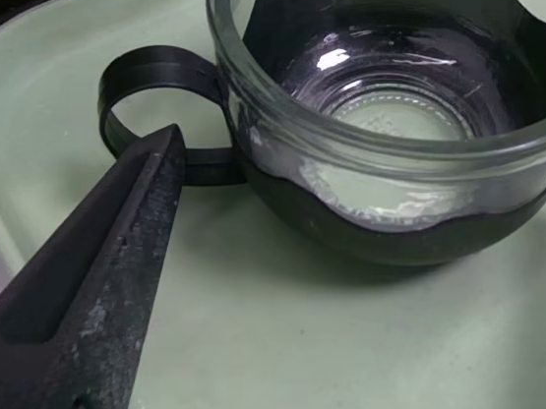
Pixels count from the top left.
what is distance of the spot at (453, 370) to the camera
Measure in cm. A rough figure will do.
13
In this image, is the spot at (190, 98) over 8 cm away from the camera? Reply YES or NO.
YES
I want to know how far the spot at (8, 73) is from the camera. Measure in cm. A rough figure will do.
17
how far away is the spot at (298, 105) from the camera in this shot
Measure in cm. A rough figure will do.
10
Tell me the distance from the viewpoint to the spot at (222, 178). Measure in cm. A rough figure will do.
15
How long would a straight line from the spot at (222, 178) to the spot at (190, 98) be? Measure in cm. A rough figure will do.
3
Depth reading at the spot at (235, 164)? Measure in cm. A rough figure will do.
14
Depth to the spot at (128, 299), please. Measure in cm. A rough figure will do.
9
